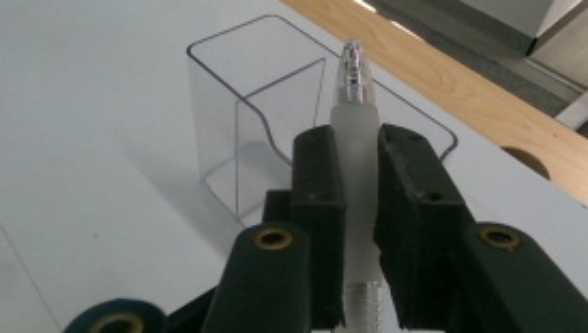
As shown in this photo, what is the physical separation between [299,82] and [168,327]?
0.188m

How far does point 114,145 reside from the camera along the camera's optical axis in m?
0.321

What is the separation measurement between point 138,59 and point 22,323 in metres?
0.219

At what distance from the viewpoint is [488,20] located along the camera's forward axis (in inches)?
63.16

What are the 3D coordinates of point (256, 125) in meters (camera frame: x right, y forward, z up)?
(-0.016, 0.210, 0.019)

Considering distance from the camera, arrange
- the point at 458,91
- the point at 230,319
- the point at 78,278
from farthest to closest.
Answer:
the point at 458,91
the point at 78,278
the point at 230,319

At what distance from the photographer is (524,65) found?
1549 mm

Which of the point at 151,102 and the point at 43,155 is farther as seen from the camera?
the point at 151,102

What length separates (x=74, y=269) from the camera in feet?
0.852

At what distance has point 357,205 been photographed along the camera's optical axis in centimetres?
9.1

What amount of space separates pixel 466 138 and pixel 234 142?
20.1cm

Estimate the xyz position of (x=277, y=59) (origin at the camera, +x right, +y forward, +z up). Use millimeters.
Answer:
(-9, 270, 63)

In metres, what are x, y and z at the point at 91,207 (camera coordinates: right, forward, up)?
(-0.121, 0.286, -0.024)

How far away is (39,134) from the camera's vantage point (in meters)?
0.322

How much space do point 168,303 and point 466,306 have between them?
20.9cm

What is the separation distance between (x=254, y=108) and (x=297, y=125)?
6.1 cm

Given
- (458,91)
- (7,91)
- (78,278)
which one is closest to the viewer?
(78,278)

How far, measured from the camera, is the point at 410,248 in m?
0.074

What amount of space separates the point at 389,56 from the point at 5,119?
1.069 ft

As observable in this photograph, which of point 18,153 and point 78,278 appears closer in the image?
point 78,278

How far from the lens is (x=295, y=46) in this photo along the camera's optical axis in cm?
25.9

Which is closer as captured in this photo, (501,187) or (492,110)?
(501,187)

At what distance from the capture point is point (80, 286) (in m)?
0.254
